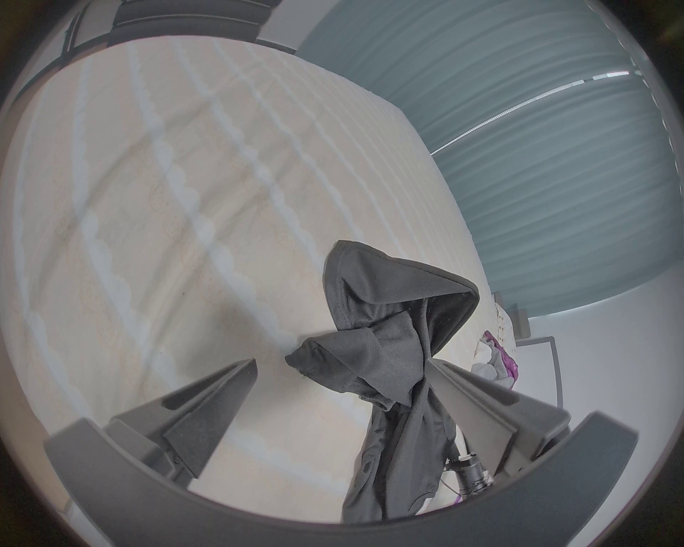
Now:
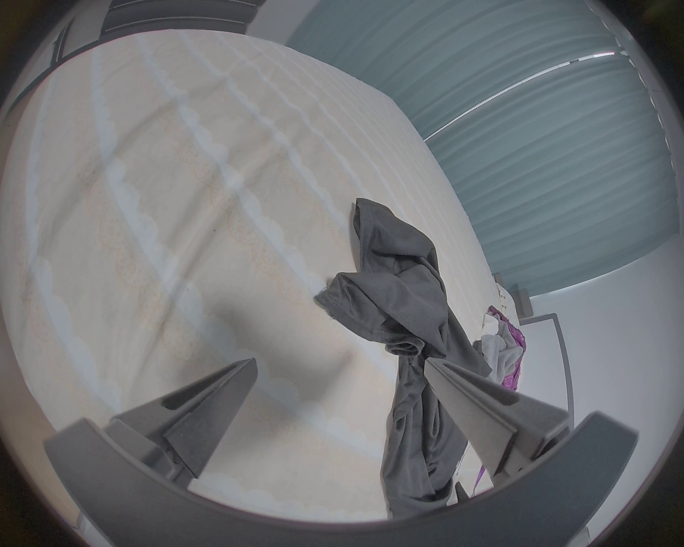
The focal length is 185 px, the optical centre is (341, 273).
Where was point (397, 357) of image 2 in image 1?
[370, 404]
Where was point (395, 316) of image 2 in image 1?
[367, 379]
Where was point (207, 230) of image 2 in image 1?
[177, 293]
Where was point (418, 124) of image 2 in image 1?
[427, 137]
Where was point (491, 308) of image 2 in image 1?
[486, 333]
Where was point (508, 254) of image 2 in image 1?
[510, 273]
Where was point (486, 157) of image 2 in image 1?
[493, 174]
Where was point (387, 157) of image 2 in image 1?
[386, 181]
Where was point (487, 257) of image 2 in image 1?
[488, 275]
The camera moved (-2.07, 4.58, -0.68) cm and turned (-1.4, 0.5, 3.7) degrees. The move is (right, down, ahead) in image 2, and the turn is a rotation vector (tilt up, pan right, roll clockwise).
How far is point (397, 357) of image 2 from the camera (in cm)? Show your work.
In image 1: (370, 404)
Lens distortion: too large to triangulate
Estimated depth ≈ 18.9 cm
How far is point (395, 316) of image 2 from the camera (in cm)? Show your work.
In image 1: (367, 379)
Lens distortion: too large to triangulate
Estimated depth ≈ 14.9 cm
